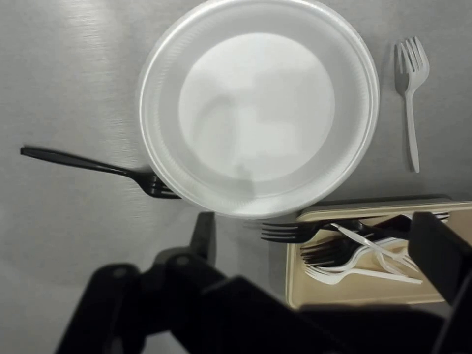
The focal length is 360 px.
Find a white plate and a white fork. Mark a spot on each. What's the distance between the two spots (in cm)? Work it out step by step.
White plate: at (258, 95), depth ≈ 34.7 cm
White fork: at (411, 58), depth ≈ 34.1 cm
Gap in the image plane ≈ 14.8 cm
Depth gap = 34.7 - 34.1 = 0.6 cm
Distance = √(gap in the image plane² + depth gap²) = √(14.8² + 0.6²) = 14.8 cm
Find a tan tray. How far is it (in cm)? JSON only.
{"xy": [361, 289], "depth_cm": 47.2}
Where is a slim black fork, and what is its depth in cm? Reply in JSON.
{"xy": [149, 181], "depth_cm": 39.2}
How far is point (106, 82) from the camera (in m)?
0.333
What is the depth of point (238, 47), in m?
0.319
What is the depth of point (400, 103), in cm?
36.6
